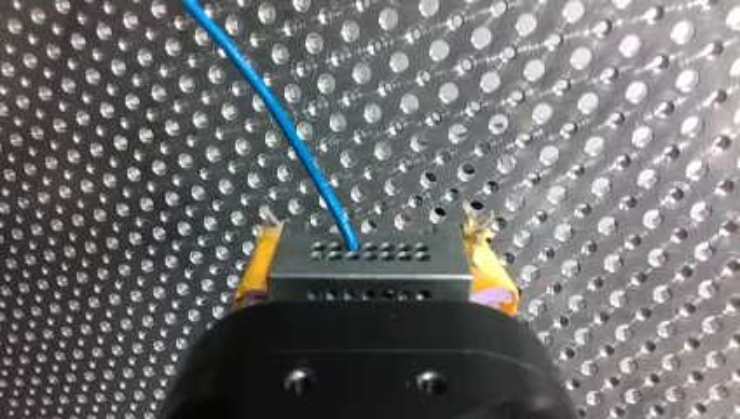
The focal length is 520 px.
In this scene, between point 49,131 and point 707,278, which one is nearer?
point 707,278

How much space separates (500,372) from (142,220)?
12.49 inches

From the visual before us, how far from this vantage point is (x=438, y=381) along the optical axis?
3.00 inches

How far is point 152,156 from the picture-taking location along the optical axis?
1.046ft

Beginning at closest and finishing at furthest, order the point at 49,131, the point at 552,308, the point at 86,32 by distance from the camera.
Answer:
the point at 552,308
the point at 86,32
the point at 49,131

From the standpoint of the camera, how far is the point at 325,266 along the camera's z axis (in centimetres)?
11.3

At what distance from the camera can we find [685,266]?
25.1 centimetres

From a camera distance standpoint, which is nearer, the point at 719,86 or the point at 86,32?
the point at 719,86

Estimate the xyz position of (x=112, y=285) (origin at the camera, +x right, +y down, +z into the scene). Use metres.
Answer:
(-0.180, 0.049, 0.369)

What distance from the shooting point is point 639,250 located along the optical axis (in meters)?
0.254

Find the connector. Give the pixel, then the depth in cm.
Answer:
(372, 262), 11.3 cm

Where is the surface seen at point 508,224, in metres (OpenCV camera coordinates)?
(0.072, 0.005, 0.269)

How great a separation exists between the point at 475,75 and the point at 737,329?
0.177m

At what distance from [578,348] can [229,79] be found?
0.239 metres

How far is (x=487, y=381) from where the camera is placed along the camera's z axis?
0.075m

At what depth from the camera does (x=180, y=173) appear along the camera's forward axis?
1.043 ft

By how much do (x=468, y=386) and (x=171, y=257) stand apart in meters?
0.309

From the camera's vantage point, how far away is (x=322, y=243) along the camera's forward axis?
0.122 m
